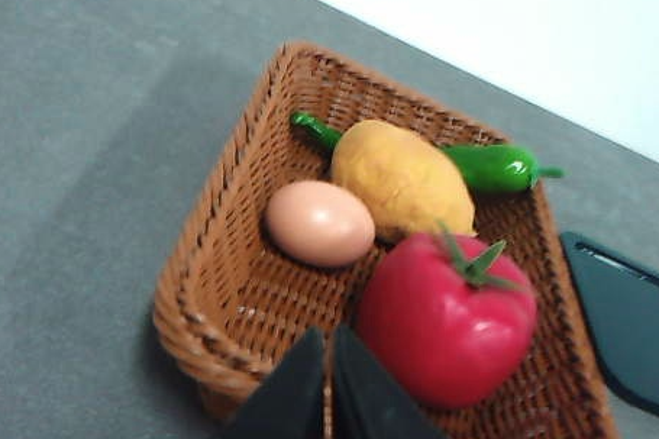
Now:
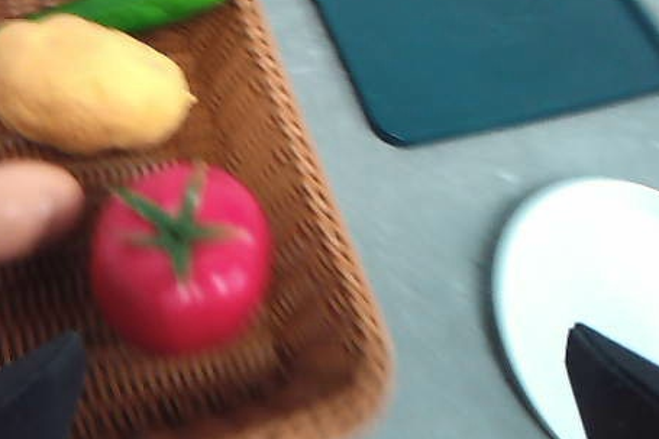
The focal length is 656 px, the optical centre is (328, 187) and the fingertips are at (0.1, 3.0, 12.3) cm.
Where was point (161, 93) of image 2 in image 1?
[462, 208]
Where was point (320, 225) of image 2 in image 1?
[576, 355]
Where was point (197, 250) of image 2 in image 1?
[483, 288]
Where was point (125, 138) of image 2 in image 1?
[420, 223]
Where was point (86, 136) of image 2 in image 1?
[393, 206]
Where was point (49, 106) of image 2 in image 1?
[383, 170]
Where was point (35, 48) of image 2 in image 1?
[391, 134]
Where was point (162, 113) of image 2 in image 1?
[455, 223]
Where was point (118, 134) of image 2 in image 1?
[418, 216]
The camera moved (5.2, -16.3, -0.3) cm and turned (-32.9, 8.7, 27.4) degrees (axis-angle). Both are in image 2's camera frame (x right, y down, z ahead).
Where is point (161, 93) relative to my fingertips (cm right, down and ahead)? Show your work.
In image 1: (462, 208)
Lens distortion: small
Corrected for the turn = (462, 208) rotated by (32.9, -8.7, -27.4) degrees = (269, -244)
Parallax in y = -244 − 93 = -337 px
Pixels from centre = -244 − 187 = -431 px
Depth = (focal length × move down − pixels from centre × move ahead) / parallax = (656 × (-16.3) − (-431) × (-0.3)) / (-337) = (-10692.8 − 129.3) / (-337) = -10822.1 / (-337) = 32.1 cm
Right of the camera = (x − centre x) × depth / focal length = (161 − 328) × 32.1 / 656 = -8.2 cm
Down from the camera = (y − centre y) × depth / focal length = (93 − 187) × 32.1 / 656 = -4.6 cm
From the fingertips = (right, down, depth) − fingertips = (-8.2, -4.6, 32.1) − (0.1, 3.0, 12.3) = (-8.3, -7.6, 19.8) cm
Between the fingers? no
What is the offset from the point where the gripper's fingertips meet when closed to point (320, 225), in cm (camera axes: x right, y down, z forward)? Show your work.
In image 1: (576, 355)
Lens distortion: small
Corrected for the turn = (576, 355) rotated by (32.9, -8.7, -27.4) degrees = (439, -133)
Parallax in y = -133 − 225 = -358 px
Pixels from centre = -133 − 187 = -320 px
Depth = (focal length × move down − pixels from centre × move ahead) / parallax = (656 × (-16.3) − (-320) × (-0.3)) / (-358) = (-10692.8 − 96) / (-358) = -10788.8 / (-358) = 30.1 cm
Right of the camera = (x − centre x) × depth / focal length = (320 − 328) × 30.1 / 656 = -0.4 cm
Down from the camera = (y − centre y) × depth / focal length = (225 − 187) × 30.1 / 656 = 1.7 cm
From the fingertips = (right, down, depth) − fingertips = (-0.4, 1.7, 30.1) − (0.1, 3.0, 12.3) = (-0.5, -1.3, 17.8) cm
Between the fingers? no
